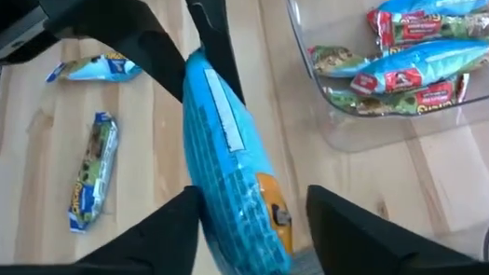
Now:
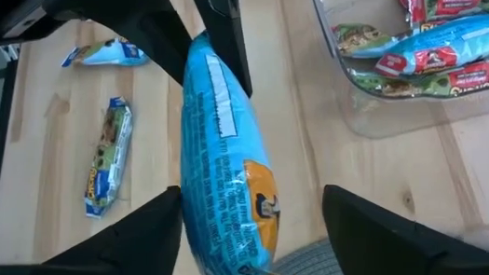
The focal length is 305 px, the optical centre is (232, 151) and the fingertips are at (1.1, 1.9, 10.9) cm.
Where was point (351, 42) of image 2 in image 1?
[327, 62]
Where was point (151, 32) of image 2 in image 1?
[150, 48]
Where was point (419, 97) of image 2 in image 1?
[389, 115]
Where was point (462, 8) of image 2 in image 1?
[425, 34]
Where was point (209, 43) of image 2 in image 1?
[205, 59]
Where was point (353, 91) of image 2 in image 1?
[330, 108]
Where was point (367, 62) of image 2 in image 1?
[343, 81]
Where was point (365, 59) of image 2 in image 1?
[341, 78]
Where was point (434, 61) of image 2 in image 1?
[402, 82]
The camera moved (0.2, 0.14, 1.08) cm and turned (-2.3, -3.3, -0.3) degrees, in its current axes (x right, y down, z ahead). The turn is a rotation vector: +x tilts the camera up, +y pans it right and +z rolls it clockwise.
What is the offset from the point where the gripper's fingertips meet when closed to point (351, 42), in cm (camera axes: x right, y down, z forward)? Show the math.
In image 1: (327, 62)
Lens distortion: small
Corrected for the turn = (327, 62) rotated by (2.3, 3.3, 0.3) degrees = (349, 47)
Shift in y = 47 - 42 = 5 px, too small to triangulate
Depth by eye: about 27.4 cm
Right of the camera: about 10.8 cm
Down from the camera: about -9.9 cm
From the fingertips = (right, down, depth) - fingertips = (10.8, -9.9, 27.4) - (1.1, 1.9, 10.9) = (9.7, -11.8, 16.5) cm
Would the fingertips close on that exact spot? no
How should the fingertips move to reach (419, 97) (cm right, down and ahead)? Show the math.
In image 1: (389, 115)
Lens distortion: small
Corrected for the turn = (389, 115) rotated by (2.3, 3.3, 0.3) degrees = (413, 102)
Shift in x = 413 - 419 = -6 px, too small to triangulate
Depth by eye: about 24.2 cm
Right of the camera: about 15.1 cm
Down from the camera: about -4.3 cm
From the fingertips = (right, down, depth) - fingertips = (15.1, -4.3, 24.2) - (1.1, 1.9, 10.9) = (14.0, -6.2, 13.3) cm
Would the fingertips close on that exact spot? no
